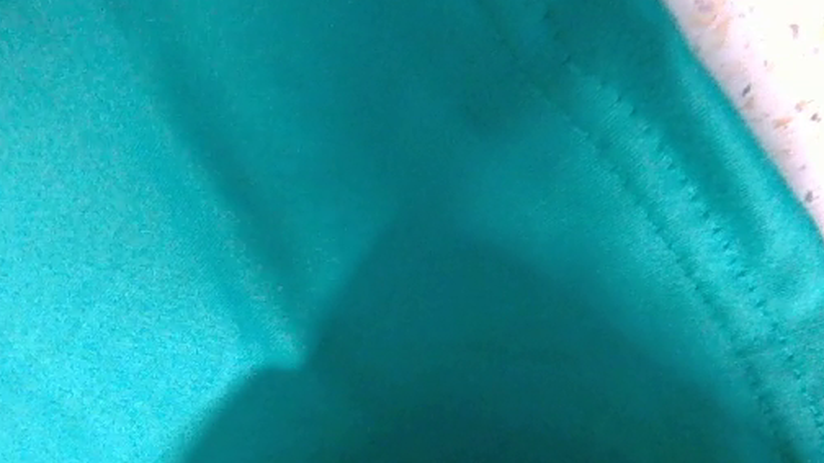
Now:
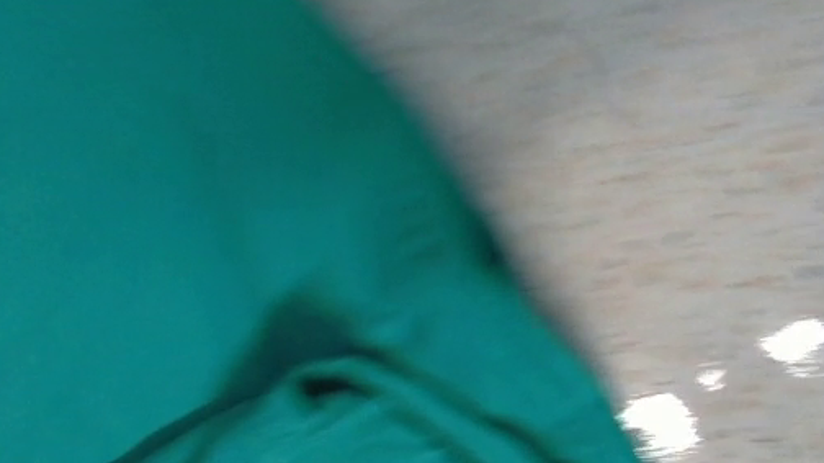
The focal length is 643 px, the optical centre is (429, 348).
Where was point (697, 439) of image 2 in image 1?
out of view
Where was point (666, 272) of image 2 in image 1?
out of view
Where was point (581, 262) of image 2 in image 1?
out of view
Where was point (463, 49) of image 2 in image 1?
out of view
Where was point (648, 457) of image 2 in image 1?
out of view
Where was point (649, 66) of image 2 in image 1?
out of view
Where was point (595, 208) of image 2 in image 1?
out of view
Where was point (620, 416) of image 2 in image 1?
out of view
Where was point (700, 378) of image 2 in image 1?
out of view
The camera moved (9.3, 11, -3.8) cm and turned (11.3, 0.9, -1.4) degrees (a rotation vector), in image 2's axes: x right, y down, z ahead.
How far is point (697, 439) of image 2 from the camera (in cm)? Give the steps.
In image 1: out of view, so can't triangulate
Depth by eye ≈ 17.5 cm
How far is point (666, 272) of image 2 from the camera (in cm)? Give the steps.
In image 1: out of view, so can't triangulate
Depth by eye ≈ 16.1 cm
